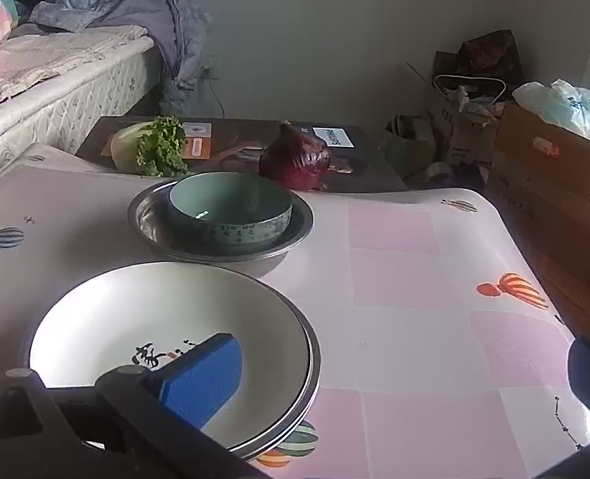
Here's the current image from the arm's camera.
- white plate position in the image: <164, 345>
